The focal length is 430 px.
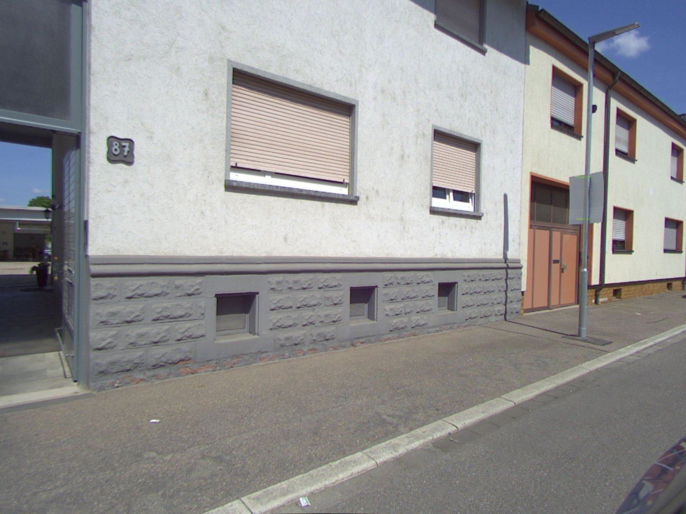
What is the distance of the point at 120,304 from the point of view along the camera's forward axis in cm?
417

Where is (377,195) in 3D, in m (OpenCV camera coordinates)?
(0.54, -0.92, 6.62)

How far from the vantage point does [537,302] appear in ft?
34.9

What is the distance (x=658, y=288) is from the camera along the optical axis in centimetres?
1612

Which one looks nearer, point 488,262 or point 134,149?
point 134,149

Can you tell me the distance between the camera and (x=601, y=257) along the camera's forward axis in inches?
484

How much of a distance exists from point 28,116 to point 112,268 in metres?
1.55

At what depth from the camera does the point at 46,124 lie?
13.0 ft

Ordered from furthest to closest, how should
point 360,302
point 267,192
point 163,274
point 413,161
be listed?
point 413,161 → point 360,302 → point 267,192 → point 163,274

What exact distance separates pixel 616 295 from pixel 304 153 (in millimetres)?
12330

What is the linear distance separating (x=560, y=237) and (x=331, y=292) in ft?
26.5

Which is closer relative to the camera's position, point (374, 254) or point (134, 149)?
point (134, 149)

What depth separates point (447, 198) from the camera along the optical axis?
7.97 metres

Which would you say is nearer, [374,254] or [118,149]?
[118,149]

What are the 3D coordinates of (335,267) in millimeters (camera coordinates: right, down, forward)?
(-104, 142, 5930)

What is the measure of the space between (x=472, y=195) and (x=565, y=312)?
3987 millimetres

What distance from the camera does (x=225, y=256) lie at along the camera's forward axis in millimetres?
4941

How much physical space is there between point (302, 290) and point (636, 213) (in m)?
13.2

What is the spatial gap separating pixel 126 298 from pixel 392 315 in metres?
3.92

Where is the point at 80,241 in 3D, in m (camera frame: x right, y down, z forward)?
(-2.66, -0.15, 4.22)

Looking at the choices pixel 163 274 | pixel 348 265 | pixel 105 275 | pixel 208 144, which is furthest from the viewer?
pixel 348 265

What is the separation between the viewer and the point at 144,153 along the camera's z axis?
438cm

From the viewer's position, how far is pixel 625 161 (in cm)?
1325
